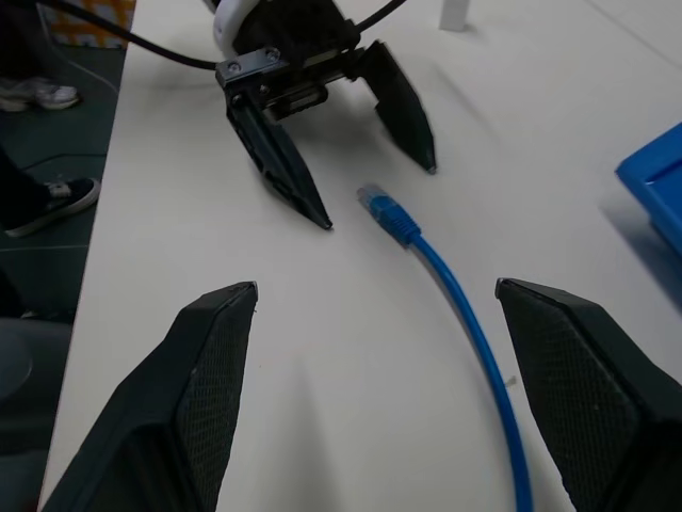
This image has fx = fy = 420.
Of the spot at pixel (420,267) and the spot at pixel (197,357), the one farther from the camera is the spot at pixel (420,267).
Of the spot at pixel (454,76) and the spot at pixel (501,475), the one farther from the camera is the spot at pixel (454,76).
Of the spot at pixel (47,198) and the spot at pixel (65,401), the one farther from the camera is the spot at pixel (47,198).
From the viewpoint of this photo, the spot at pixel (270,18) is 19 cm away.
